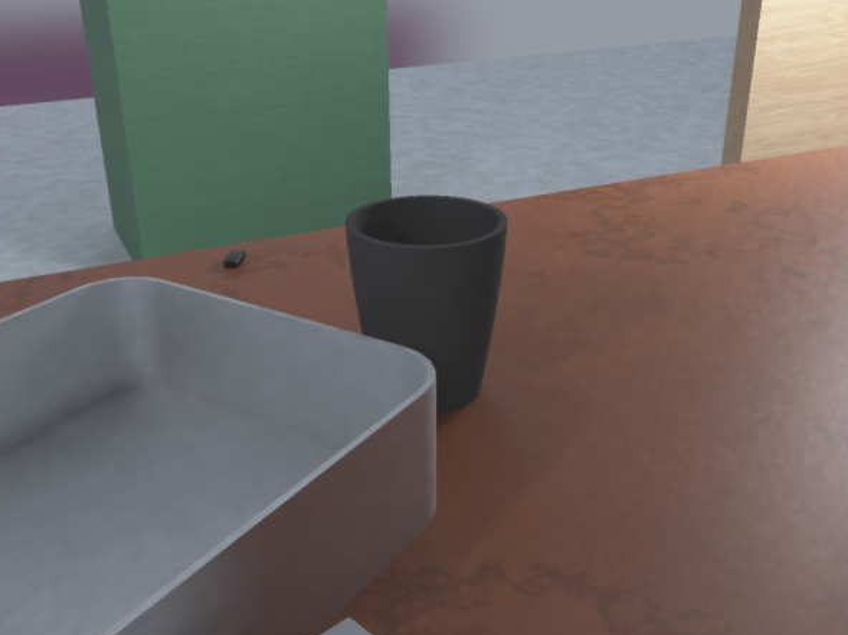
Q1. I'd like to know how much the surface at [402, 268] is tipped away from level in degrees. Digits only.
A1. 87

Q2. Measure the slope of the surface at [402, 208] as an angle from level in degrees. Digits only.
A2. 87

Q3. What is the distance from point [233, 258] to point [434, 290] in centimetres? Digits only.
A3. 29.3

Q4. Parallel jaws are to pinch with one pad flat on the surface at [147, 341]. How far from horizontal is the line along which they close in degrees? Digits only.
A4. 0

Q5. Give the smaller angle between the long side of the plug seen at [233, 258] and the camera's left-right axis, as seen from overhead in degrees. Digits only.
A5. 86

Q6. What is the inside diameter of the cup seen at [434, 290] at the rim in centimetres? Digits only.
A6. 8.0

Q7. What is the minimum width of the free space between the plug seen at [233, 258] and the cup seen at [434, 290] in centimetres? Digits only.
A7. 20.6

